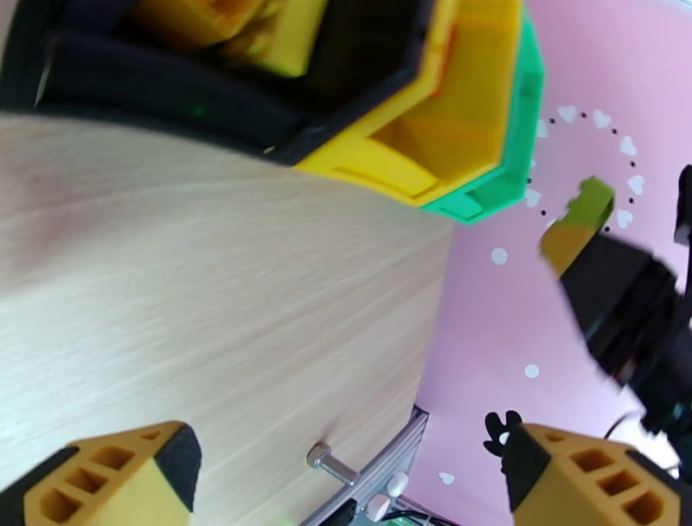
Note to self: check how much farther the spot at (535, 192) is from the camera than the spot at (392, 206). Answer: 0.128 m
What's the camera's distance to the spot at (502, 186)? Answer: 0.311 m
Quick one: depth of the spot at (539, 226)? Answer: 0.411 m
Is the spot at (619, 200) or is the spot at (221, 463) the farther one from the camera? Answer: The spot at (619, 200)
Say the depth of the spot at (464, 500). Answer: 0.591 m
